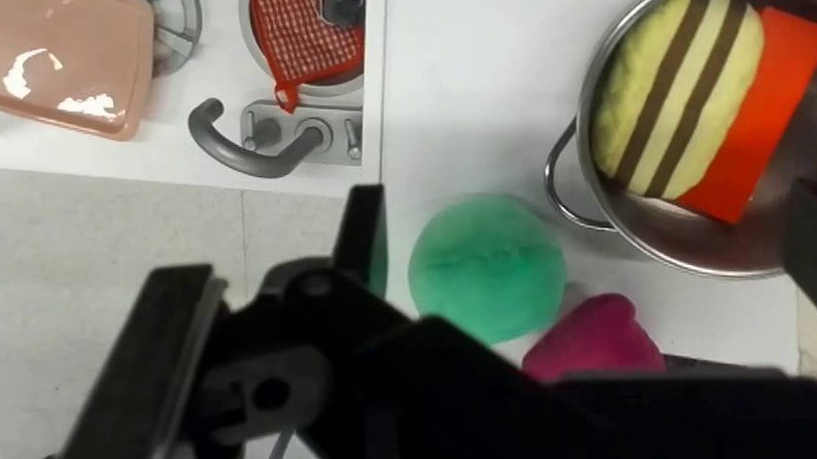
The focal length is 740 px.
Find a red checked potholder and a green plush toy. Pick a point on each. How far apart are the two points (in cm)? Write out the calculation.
Red checked potholder: pixel (311, 49), depth ≈ 74.5 cm
Green plush toy: pixel (486, 266), depth ≈ 30.0 cm
Offset in the image plane ≈ 20.9 cm
Depth offset = 74.5 - 30.0 = 44.5 cm
Total distance = √(offset in the image plane² + depth offset²) = √(20.9² + 44.5²) = 49.2 cm
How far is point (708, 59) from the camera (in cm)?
27.9
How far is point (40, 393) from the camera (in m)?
1.438
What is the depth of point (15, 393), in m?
1.446
